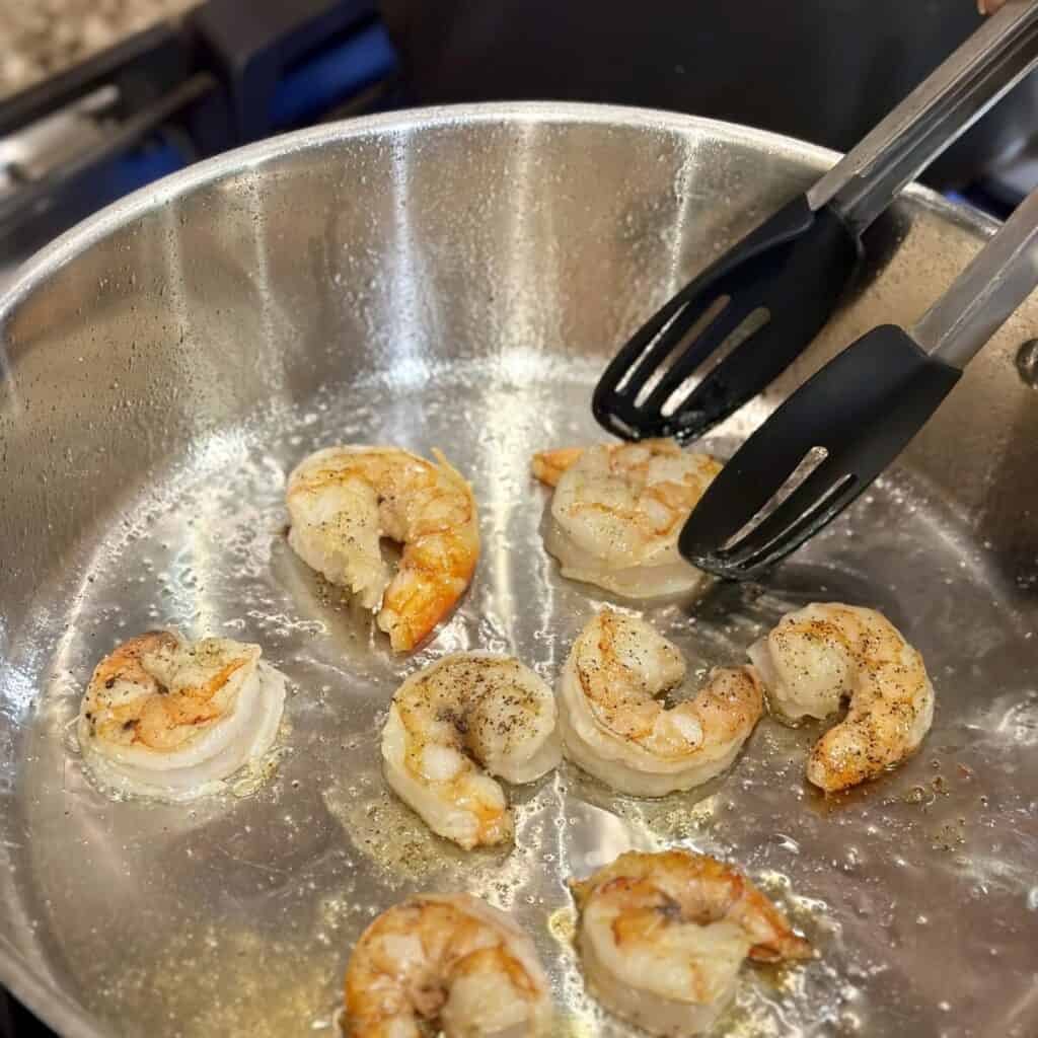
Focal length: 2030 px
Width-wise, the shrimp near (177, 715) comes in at 5.1 centimeters.
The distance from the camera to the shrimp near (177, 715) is 48.3 centimeters.
